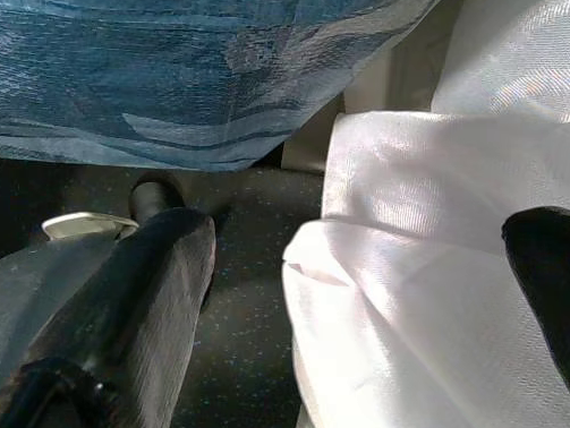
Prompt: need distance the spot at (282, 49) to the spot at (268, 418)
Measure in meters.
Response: 0.634

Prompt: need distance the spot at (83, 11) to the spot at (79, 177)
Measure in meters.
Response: 0.508

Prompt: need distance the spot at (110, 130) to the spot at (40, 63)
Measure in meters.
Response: 0.072

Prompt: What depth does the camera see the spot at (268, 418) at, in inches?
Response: 26.7

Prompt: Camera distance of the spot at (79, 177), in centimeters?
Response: 58.2

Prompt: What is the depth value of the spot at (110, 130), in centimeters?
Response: 21.6

